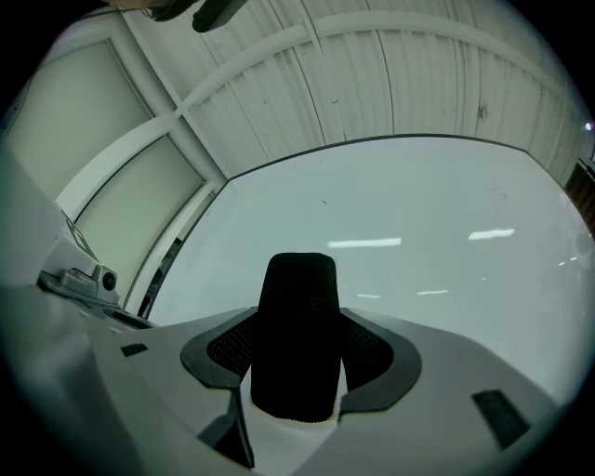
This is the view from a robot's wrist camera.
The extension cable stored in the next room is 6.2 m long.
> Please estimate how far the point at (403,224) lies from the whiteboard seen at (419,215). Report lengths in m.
About 0.029 metres.
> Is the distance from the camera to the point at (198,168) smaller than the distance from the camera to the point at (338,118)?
no
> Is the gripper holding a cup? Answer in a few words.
No, no cup is visible
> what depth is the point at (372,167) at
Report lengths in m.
Looks like 0.237 metres.
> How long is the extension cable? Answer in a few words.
6.2 m
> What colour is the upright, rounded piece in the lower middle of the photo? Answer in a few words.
Black
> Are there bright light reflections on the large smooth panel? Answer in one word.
Yes
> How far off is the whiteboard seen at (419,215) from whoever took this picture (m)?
The camera is 0.146 metres from the whiteboard seen at (419,215).
